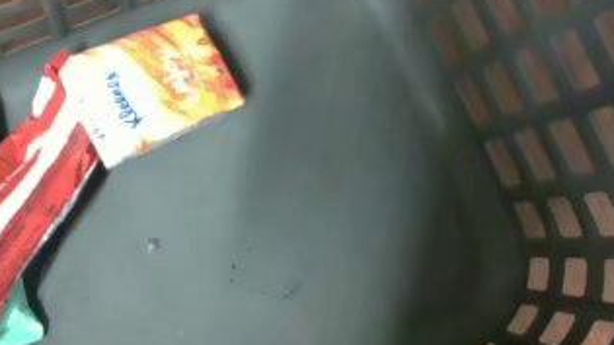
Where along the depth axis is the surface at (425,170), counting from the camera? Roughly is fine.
~36 cm

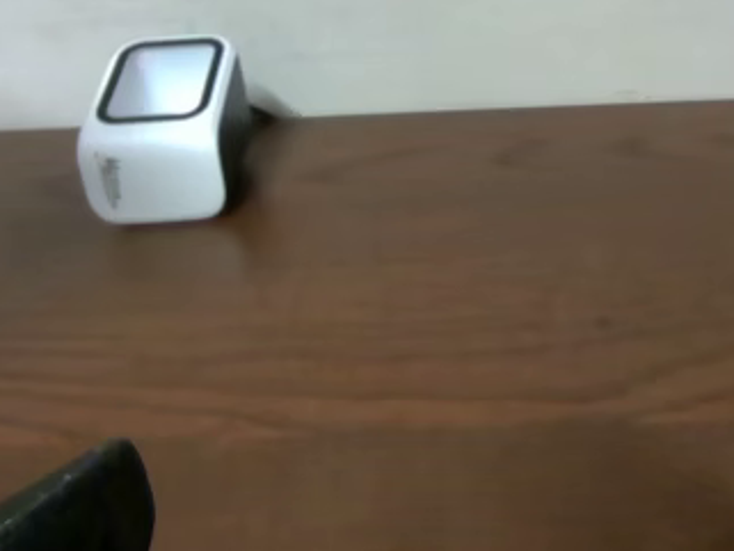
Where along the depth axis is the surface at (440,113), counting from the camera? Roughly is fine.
~61 cm

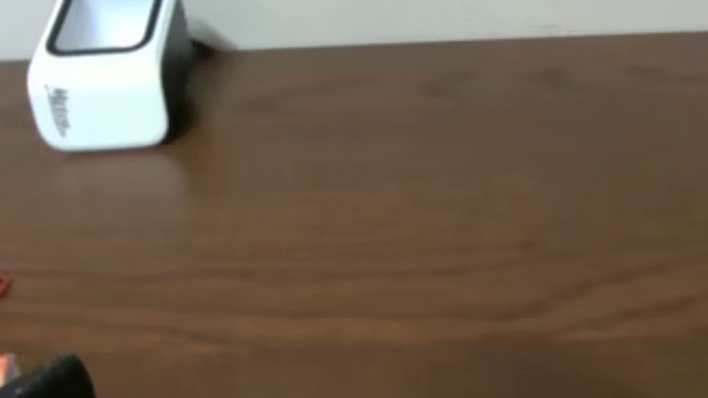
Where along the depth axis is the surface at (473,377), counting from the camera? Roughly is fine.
~31 cm

